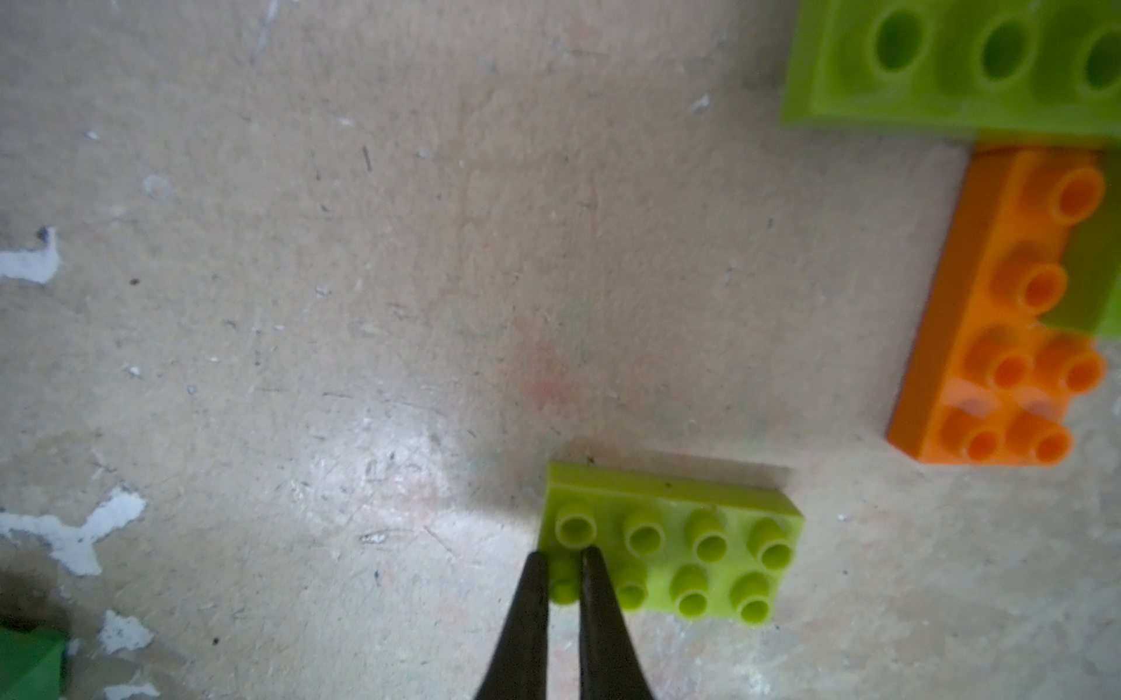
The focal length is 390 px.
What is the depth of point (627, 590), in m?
0.096
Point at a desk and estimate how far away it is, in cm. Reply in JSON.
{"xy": [364, 303], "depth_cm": 8.6}
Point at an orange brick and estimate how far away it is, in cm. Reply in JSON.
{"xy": [1002, 339], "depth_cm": 8.3}
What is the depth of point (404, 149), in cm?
7.8
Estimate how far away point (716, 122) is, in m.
0.079
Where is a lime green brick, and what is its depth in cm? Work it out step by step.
Location: (686, 545)
Edges: (541, 529), (789, 564)
Span in pixels = √((789 − 541)² + (564 − 529)²) = 250 px
True span ≈ 6.0 cm
Depth = focal length × true span ÷ span in pixels = 390 × 6.0 ÷ 250 = 9.4 cm
